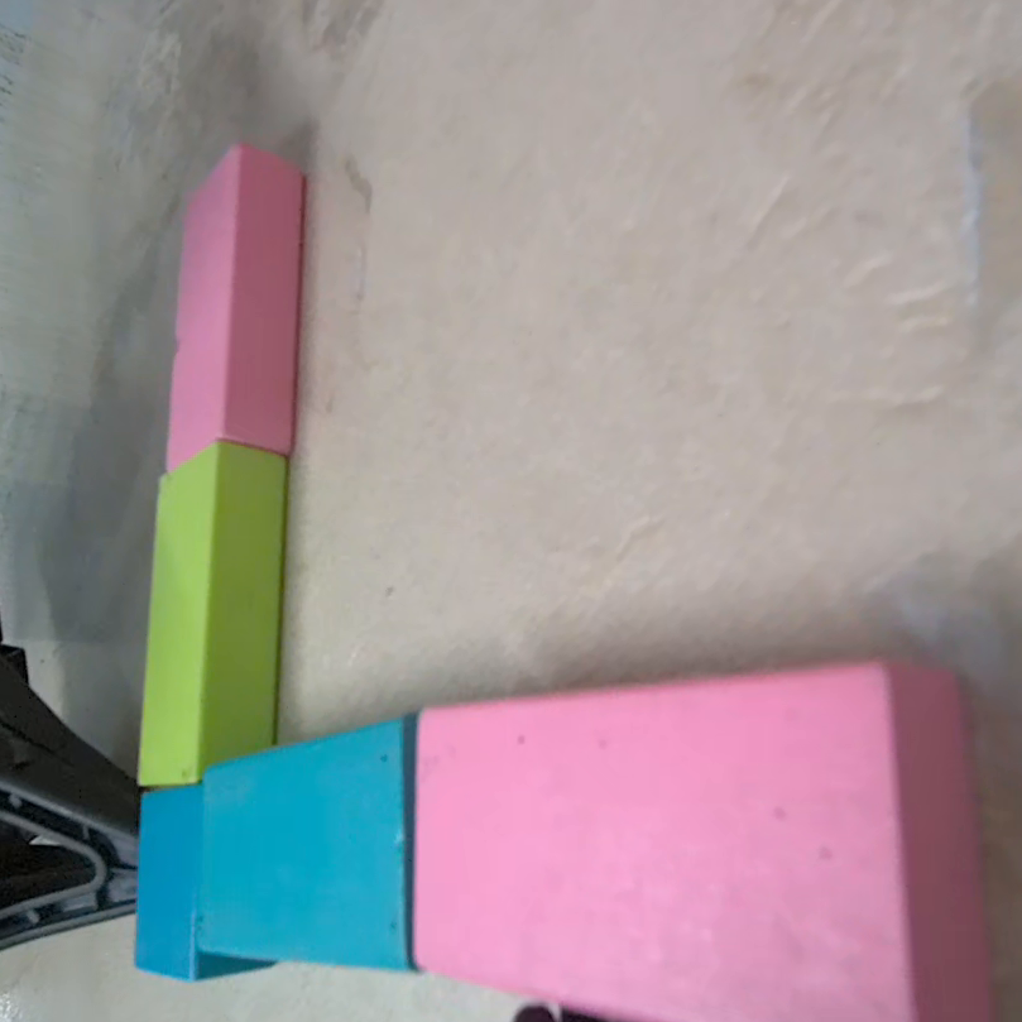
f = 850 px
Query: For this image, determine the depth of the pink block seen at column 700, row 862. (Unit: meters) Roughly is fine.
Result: roughly 0.07 m
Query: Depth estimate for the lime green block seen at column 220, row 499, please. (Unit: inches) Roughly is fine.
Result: roughly 6 in
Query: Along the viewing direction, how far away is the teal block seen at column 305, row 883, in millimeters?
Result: roughly 120 mm
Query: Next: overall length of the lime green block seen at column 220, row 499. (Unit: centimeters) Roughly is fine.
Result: roughly 6 cm
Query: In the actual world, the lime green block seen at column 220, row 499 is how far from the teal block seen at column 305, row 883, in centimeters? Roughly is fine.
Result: roughly 7 cm
